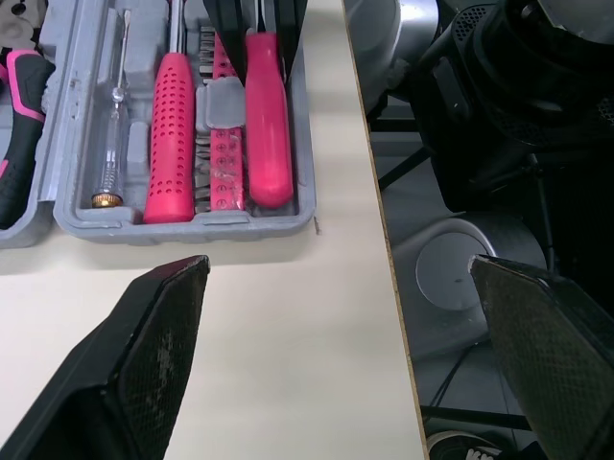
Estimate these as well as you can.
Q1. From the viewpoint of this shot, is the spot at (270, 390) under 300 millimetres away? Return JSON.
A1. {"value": true}

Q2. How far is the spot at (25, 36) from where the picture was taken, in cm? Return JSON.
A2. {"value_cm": 20.3}

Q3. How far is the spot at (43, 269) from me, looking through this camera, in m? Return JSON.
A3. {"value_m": 0.176}

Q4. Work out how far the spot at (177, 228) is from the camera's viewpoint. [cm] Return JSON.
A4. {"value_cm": 16.6}

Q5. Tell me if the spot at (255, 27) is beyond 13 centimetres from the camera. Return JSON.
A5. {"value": true}

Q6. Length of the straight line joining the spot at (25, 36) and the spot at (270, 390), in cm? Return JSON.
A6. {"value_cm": 22.6}

